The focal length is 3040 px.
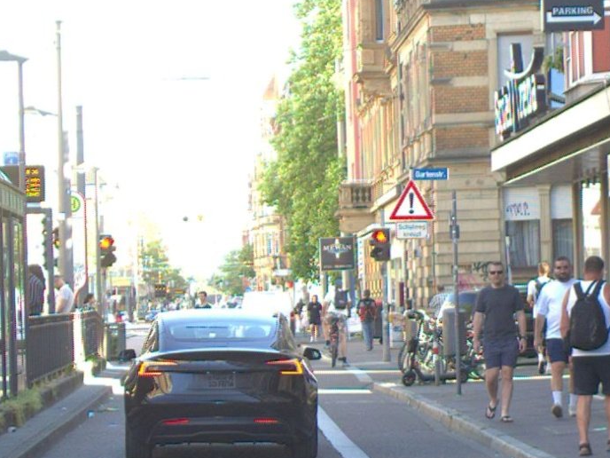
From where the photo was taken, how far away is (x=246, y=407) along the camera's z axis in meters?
27.8

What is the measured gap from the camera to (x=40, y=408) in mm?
33069

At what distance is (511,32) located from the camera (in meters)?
73.8

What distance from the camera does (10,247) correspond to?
3174 centimetres

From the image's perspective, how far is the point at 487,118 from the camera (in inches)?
2910

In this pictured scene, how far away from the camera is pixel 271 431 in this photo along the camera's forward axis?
2779cm

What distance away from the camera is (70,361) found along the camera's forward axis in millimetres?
41949
